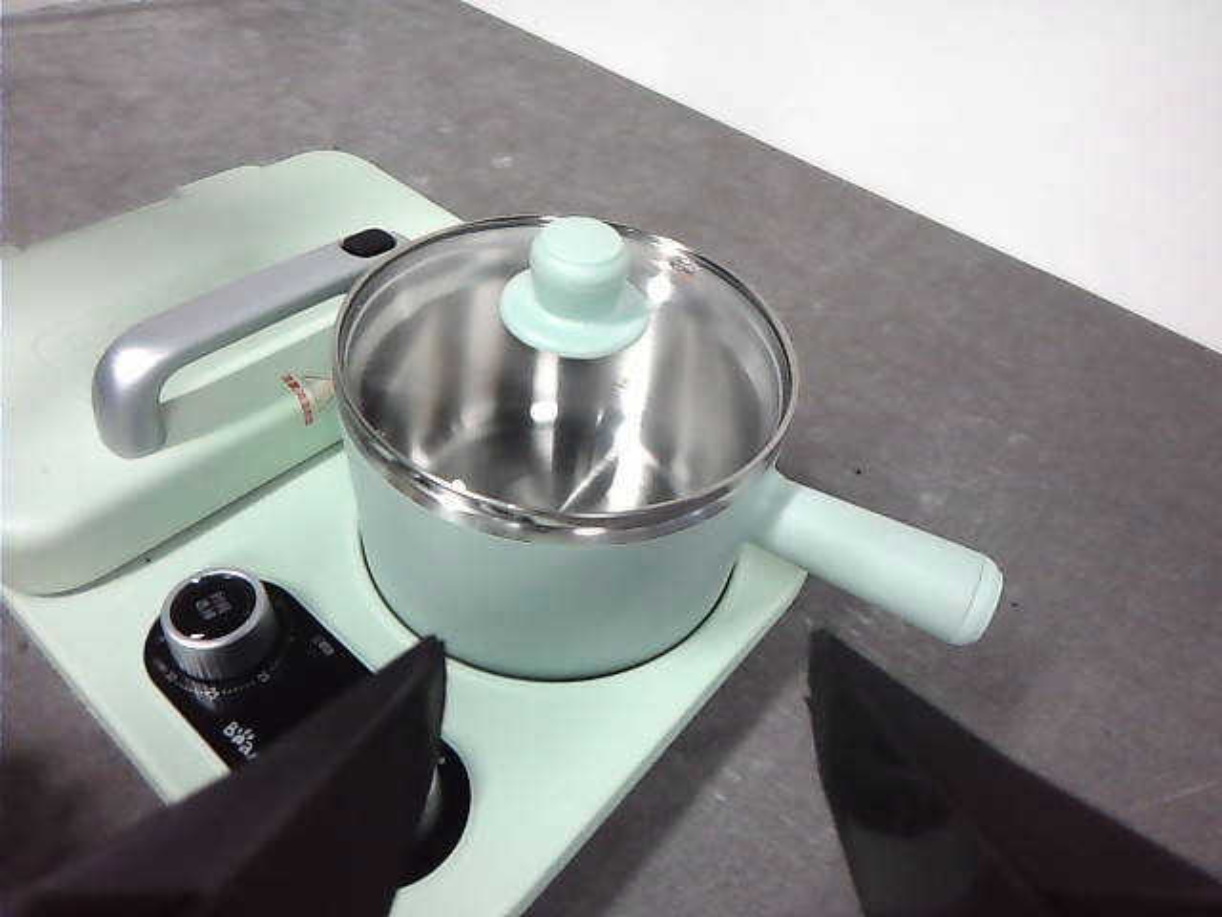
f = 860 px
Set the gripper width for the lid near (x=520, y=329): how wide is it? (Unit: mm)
100 millimeters
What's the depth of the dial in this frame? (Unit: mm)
286 millimeters
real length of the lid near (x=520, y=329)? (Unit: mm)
152 millimeters
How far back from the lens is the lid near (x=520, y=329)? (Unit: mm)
274 millimeters
